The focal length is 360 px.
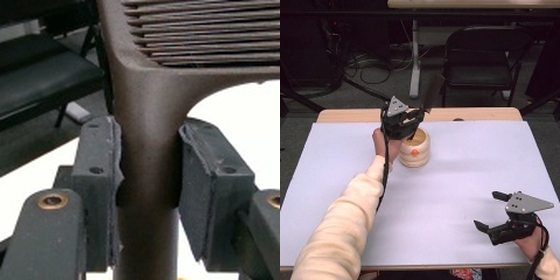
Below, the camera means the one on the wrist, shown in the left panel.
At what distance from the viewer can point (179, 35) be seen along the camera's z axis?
102mm

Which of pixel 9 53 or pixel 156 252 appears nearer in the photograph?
pixel 156 252

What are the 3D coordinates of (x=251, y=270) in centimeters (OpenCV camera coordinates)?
(2.3, 2.8, 7.6)

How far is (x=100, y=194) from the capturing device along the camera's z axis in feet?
0.257

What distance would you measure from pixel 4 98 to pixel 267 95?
0.661 m

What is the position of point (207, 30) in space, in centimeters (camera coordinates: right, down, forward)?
(1.9, -3.0, 10.1)

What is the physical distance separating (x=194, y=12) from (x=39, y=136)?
4.694ft

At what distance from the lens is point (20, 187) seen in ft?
1.145

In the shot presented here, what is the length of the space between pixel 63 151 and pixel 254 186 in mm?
331

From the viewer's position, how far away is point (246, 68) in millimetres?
100

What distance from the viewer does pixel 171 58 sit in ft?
0.335

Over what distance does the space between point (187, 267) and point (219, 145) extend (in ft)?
0.612

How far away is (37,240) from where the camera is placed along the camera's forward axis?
61mm

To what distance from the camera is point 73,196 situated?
75 millimetres

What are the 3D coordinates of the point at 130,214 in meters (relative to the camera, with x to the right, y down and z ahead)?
(-0.003, 0.021, 0.102)

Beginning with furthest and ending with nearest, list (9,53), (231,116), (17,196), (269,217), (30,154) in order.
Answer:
1. (30,154)
2. (9,53)
3. (231,116)
4. (17,196)
5. (269,217)

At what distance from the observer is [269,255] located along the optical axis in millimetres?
66

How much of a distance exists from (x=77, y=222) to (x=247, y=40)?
0.223 ft

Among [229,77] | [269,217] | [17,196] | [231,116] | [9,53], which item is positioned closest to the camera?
[269,217]

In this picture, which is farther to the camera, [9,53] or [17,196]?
[9,53]

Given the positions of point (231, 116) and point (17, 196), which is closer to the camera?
point (17, 196)

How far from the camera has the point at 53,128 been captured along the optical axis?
151.4cm
